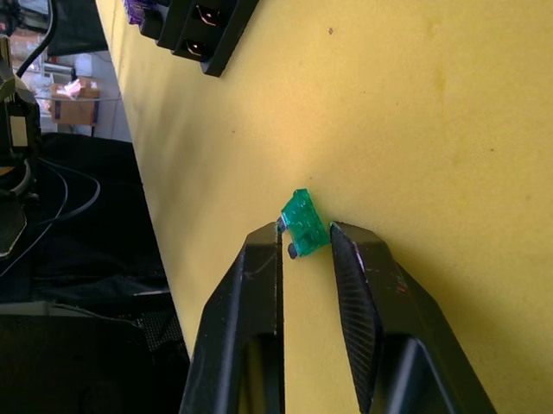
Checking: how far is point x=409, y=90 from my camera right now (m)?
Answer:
0.078 metres
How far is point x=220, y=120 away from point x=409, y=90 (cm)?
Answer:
9.8 centimetres
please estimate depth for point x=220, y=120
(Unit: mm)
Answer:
157 millimetres
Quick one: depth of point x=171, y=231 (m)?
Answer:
0.221 metres
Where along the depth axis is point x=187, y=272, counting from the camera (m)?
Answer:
0.199 metres
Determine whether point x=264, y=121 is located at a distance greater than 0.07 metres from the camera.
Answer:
yes
